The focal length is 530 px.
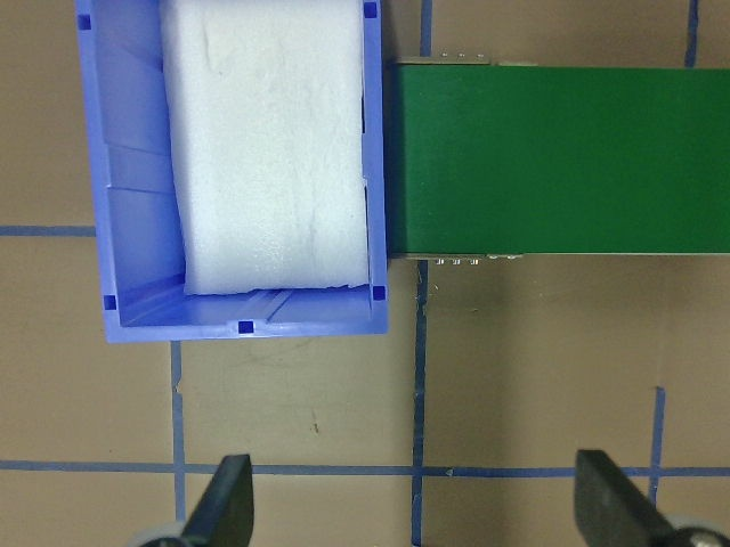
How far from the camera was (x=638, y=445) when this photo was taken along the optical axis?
0.532 m

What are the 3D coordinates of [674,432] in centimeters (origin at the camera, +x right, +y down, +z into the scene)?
(30.8, 15.8, 53.0)

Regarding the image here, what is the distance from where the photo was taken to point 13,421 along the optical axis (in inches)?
20.88

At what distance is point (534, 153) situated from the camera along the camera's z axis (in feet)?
1.402

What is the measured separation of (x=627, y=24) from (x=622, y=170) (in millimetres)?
156

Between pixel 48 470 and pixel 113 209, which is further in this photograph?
pixel 48 470

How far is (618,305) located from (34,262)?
567 mm

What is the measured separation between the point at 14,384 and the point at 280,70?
15.92 inches

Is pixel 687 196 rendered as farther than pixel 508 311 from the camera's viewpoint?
No

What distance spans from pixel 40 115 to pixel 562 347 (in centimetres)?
54.4

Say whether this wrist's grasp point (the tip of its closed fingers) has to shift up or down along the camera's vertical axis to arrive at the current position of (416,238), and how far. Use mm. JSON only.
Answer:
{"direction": "up", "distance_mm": 88}

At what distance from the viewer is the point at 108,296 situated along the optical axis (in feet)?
1.221

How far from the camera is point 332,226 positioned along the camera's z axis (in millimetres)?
470

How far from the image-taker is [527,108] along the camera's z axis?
0.423 metres

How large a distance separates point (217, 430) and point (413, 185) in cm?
31.3

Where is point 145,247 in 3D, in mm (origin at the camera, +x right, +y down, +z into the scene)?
(-175, -22, 415)

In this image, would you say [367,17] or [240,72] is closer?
[367,17]

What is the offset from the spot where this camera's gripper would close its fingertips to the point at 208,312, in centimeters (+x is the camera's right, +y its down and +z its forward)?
(-13.8, -2.8, 25.4)

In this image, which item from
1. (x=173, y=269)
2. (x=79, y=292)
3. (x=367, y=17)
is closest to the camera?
(x=367, y=17)

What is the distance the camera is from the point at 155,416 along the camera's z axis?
529 millimetres

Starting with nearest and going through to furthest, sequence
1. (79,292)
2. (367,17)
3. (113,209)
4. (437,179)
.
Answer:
1. (367,17)
2. (113,209)
3. (437,179)
4. (79,292)

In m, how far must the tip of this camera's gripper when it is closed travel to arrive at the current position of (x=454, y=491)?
0.418

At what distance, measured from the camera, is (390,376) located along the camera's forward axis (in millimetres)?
523

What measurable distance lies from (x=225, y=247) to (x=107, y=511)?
0.310 meters

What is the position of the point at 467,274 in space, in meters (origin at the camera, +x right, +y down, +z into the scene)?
(0.095, -0.001, 0.510)

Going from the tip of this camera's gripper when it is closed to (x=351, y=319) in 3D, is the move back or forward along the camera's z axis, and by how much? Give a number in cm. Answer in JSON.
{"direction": "forward", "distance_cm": 21.9}

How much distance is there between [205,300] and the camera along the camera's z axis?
0.465 m
